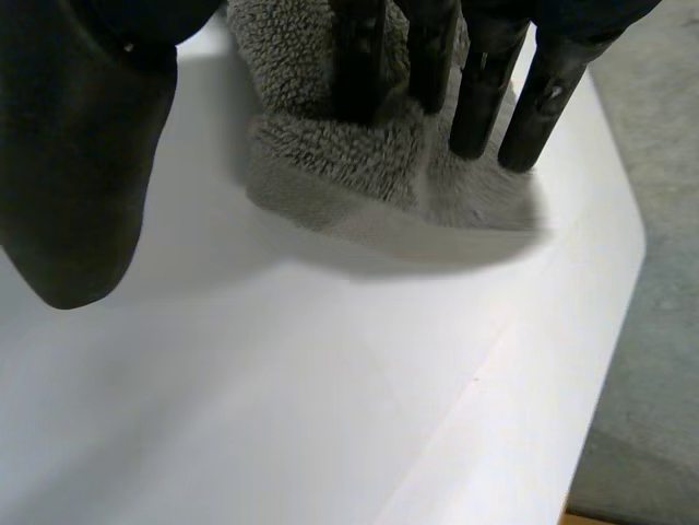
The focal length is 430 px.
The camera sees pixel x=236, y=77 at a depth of 16 cm.
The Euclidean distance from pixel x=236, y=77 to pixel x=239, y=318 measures 9 cm.
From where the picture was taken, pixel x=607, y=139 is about 54 cm away.
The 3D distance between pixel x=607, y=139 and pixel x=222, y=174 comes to 55 cm.
